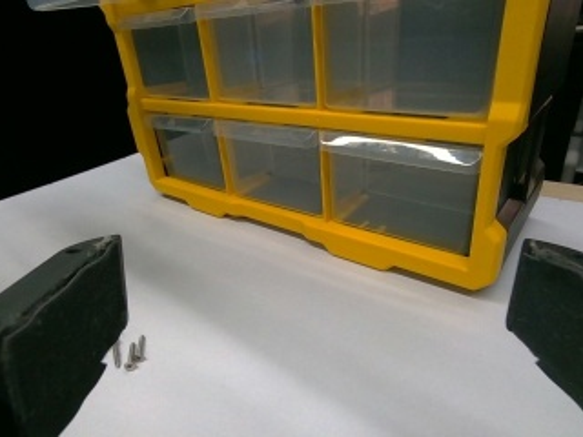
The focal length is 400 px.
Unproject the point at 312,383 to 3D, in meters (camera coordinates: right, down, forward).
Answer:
(0.012, 0.094, 0.226)

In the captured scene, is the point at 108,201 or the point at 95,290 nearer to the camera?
the point at 95,290

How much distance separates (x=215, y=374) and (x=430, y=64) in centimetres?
22.8

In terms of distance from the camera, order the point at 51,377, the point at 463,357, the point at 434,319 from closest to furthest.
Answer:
the point at 51,377, the point at 463,357, the point at 434,319

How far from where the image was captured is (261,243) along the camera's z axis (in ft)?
1.217

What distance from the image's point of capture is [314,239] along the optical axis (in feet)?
1.137

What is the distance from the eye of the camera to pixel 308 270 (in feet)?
1.063

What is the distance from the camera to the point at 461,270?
0.883ft

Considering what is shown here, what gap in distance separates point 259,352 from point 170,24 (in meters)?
0.291

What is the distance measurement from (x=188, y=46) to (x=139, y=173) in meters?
0.271

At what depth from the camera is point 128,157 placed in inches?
26.01

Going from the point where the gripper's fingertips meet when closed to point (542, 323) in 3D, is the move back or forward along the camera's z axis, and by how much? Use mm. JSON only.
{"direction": "back", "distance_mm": 26}

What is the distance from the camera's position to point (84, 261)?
76 millimetres

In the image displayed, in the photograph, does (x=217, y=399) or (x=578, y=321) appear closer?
(x=578, y=321)

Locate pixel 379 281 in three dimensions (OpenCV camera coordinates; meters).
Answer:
(0.066, 0.047, 0.302)

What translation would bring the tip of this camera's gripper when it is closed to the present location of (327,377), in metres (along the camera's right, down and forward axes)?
(0.016, 0.085, 0.116)

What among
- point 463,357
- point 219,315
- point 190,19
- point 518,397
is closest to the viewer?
point 518,397

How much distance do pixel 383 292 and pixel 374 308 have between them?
19mm

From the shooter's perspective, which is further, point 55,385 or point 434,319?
point 434,319

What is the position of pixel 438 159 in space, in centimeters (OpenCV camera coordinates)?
(9.1, -3.7, 24.9)

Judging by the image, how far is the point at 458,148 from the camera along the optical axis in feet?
0.797

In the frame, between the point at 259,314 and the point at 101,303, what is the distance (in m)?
0.211

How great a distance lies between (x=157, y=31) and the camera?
1.245ft

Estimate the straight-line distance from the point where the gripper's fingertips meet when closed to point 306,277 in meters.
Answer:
0.208

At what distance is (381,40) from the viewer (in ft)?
0.830

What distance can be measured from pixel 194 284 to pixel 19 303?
10.44 inches

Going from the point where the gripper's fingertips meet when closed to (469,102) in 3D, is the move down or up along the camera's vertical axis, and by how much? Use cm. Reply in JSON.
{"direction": "up", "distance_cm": 7.4}
